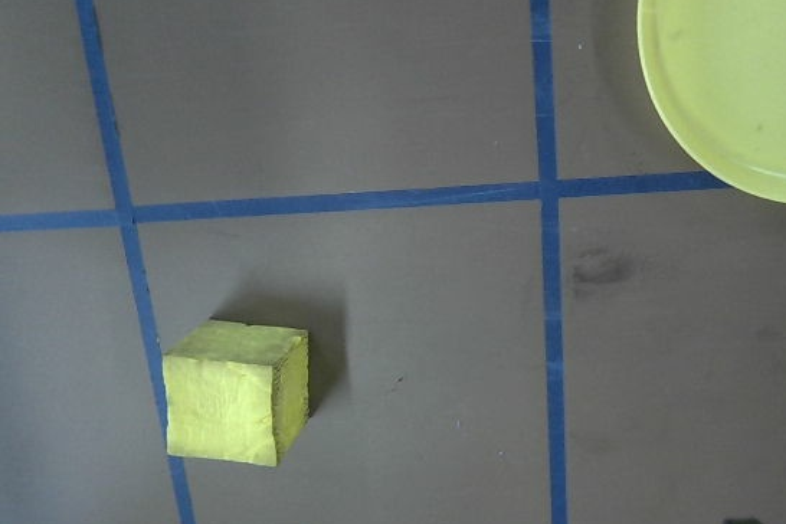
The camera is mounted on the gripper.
The block is at a depth of 347 millimeters.
Width-wise, the block comes in at 79 millimeters.
